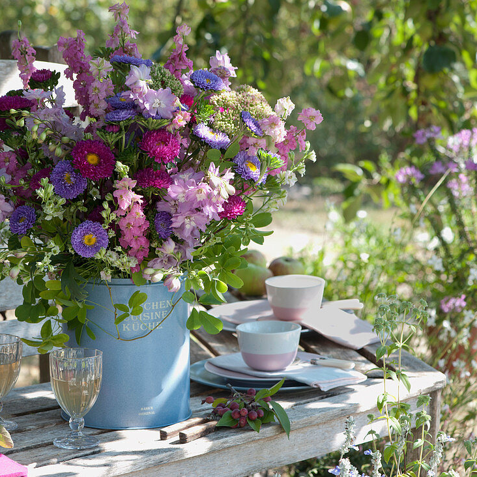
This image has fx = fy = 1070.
Input: Now find how far the ceramic bowl with pink rim at pixel (268, 343) is from the blue metal bucket vase at pixel (140, 360). Tell me briefly.
Output: The distance is about 0.26 metres.
Input: If you measured straight from the spot at (57, 259) to the spot at (185, 87) with a ruler, what would you get? Tell me briefly.
Output: Around 0.31 metres.
Input: how far away is the spot at (139, 248) from the camera in this shot
Tell me briefly.
Output: About 1.52 metres.
Input: What's the distance from my viewpoint to the ceramic bowl with pink rim at pixel (268, 343)? Tell me briefly.
Output: I'd say 1.75 metres.
Input: What's the range from the camera to the blue metal bucket vase at pixel (140, 360)? Tell me briefly.
Output: It's about 1.60 metres away.
Input: Depth reading at the spot at (57, 259)? Tell me briefly.
Output: Somewhere near 1.56 metres.
Input: For this image, determine the depth of the spot at (185, 87). Tell me briefly.
Output: Depth: 1.58 metres.
